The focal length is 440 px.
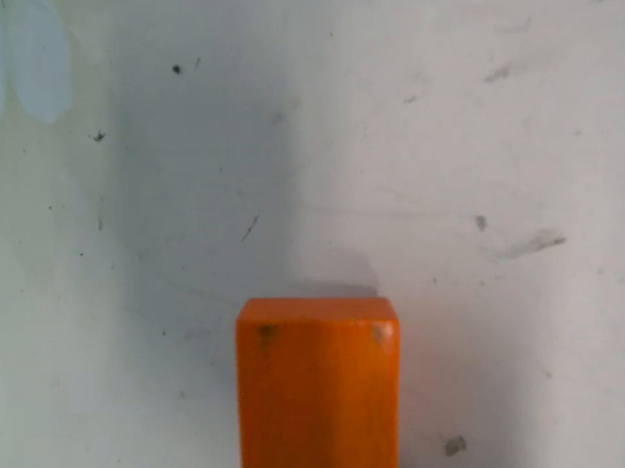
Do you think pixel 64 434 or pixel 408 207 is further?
pixel 64 434

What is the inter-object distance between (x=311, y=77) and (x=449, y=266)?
46 millimetres

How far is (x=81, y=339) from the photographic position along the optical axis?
0.153 metres

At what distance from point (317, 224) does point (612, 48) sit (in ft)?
0.193

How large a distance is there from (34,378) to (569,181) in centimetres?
19.3

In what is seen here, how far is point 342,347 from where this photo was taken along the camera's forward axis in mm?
74

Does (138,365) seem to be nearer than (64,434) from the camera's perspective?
Yes

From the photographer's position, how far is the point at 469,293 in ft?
0.277

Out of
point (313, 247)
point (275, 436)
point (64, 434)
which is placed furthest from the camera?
point (64, 434)

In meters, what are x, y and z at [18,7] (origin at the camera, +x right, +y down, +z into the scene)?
(-0.094, -0.067, 0.144)

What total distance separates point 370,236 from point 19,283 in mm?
146

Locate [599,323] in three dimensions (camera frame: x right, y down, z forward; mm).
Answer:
(48, 14, 75)

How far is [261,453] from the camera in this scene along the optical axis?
7.5cm

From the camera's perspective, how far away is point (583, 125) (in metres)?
0.073

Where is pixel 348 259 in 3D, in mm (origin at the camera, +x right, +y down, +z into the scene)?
(8, 5, 96)

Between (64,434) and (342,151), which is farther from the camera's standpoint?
(64,434)

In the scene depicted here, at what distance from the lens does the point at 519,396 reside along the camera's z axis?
8.3 centimetres

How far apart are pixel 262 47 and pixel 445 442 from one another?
8.8 centimetres

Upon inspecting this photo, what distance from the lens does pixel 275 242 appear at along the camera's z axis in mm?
105

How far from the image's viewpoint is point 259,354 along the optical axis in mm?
75

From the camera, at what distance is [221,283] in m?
0.116

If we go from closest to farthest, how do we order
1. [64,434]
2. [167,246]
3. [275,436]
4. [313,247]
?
[275,436] < [313,247] < [167,246] < [64,434]
